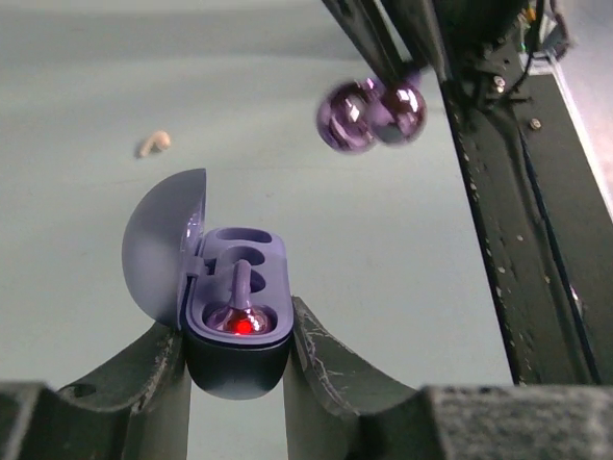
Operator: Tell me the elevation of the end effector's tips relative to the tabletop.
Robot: 209 mm
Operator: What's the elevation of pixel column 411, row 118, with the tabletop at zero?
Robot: 278 mm
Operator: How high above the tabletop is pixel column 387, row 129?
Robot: 276 mm
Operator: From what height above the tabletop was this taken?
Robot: 353 mm
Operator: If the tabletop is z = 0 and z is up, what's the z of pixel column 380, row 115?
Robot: 277 mm
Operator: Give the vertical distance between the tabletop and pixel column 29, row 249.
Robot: 0 mm
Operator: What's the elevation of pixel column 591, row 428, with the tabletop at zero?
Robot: 319 mm
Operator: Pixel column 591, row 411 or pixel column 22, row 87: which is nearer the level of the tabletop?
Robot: Pixel column 22, row 87
